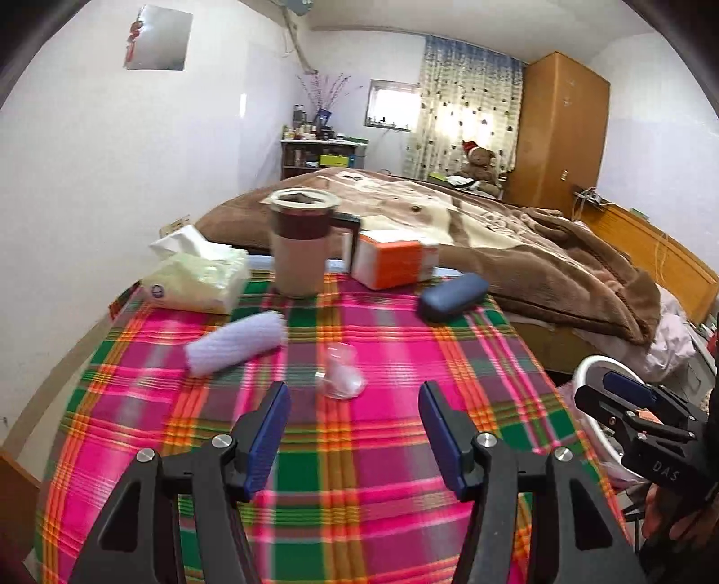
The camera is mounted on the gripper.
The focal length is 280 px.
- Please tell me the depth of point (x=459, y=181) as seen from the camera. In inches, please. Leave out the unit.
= 83.0
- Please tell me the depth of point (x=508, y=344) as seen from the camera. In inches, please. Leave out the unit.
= 13.2
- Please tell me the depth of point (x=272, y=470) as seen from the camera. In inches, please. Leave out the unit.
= 7.2
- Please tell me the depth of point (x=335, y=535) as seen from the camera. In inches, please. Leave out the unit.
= 5.8
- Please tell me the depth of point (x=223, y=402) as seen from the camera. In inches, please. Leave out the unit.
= 8.8
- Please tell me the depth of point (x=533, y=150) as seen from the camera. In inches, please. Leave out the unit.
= 62.9
